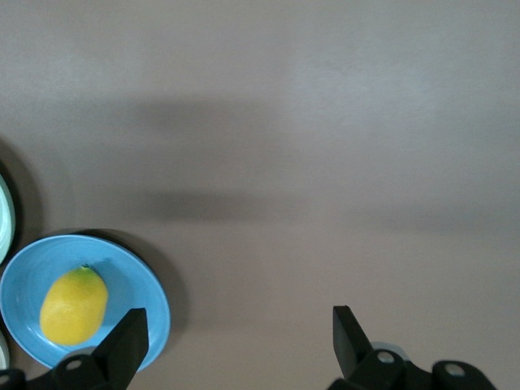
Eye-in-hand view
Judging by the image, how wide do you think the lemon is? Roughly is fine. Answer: 0.06 m.
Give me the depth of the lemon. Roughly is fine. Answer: 0.33 m.
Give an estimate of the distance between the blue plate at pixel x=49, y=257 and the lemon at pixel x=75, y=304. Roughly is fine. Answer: 0.08 m.
